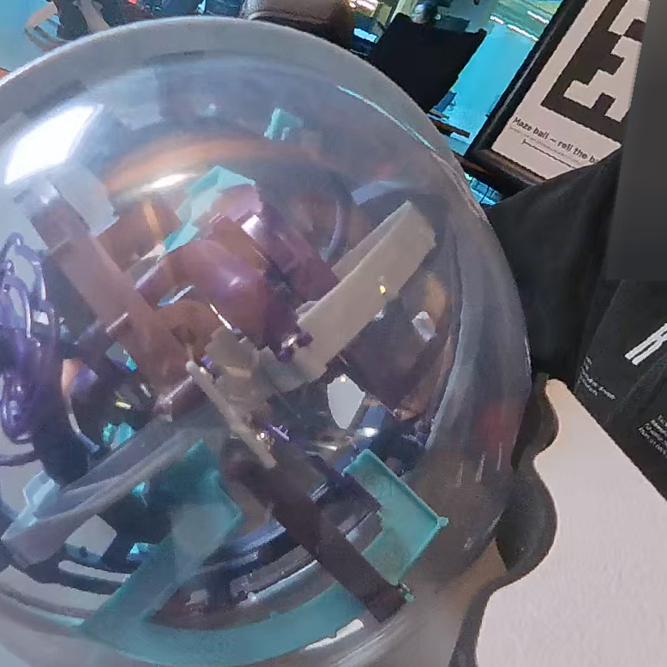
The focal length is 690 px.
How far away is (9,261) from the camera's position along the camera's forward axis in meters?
0.12

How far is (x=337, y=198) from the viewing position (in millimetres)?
131

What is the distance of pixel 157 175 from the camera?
0.405 feet

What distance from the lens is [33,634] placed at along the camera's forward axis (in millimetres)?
119

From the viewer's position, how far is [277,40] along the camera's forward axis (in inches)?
5.15

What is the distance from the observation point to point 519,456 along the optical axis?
130mm
